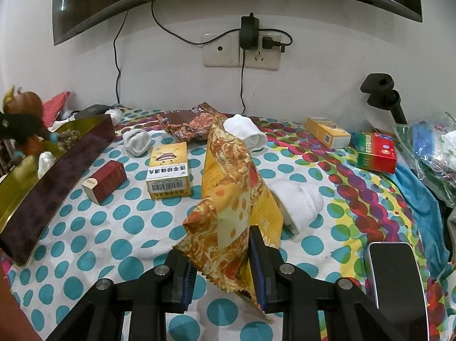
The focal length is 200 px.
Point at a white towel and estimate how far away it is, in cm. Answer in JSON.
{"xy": [239, 125], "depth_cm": 29.2}
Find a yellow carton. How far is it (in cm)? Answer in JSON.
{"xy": [168, 171], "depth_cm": 22.4}
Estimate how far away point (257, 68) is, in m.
0.371
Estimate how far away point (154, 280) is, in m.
0.070
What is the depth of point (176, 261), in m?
0.085
